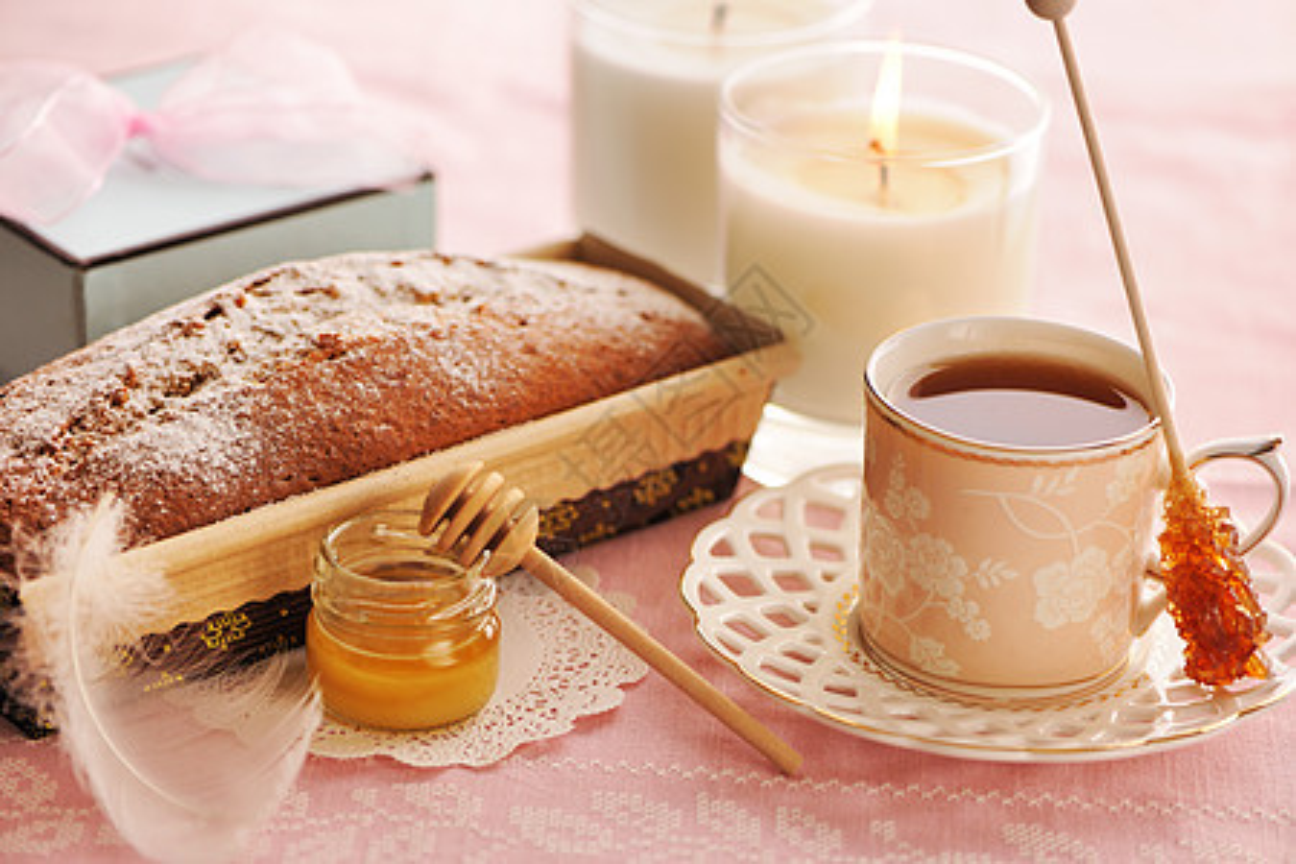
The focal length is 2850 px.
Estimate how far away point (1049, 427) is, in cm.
62.3
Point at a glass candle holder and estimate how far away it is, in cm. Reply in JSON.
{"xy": [868, 217], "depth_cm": 72.4}
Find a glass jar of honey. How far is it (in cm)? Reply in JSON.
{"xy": [398, 626], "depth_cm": 61.5}
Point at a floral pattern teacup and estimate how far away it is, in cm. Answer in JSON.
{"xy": [1012, 528], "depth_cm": 60.9}
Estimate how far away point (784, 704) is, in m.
0.614
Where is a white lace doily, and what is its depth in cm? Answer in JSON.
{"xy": [525, 686], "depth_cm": 64.3}
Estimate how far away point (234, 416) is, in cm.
64.4
